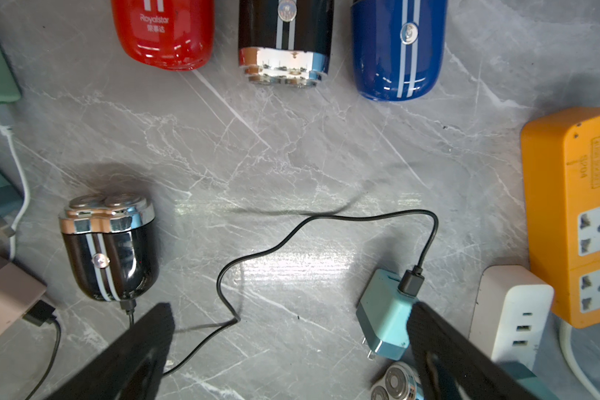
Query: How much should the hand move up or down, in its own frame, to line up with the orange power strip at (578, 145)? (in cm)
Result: 3.1 centimetres up
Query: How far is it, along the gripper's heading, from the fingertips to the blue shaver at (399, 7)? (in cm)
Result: 10.0 centimetres
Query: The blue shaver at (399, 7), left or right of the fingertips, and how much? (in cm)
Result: 6.0 centimetres right
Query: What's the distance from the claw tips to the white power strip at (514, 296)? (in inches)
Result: 8.1 inches
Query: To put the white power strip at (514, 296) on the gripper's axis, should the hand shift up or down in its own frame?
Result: Down
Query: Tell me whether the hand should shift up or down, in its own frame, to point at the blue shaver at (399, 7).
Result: Up
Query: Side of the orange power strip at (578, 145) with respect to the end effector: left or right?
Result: Right
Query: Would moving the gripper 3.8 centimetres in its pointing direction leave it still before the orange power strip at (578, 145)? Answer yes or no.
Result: Yes
